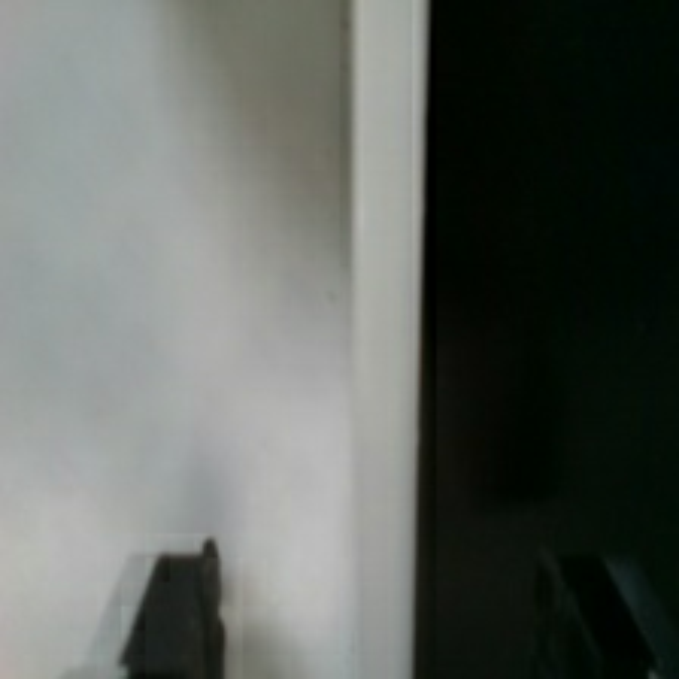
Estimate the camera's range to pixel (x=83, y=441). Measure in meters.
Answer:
0.093 meters.
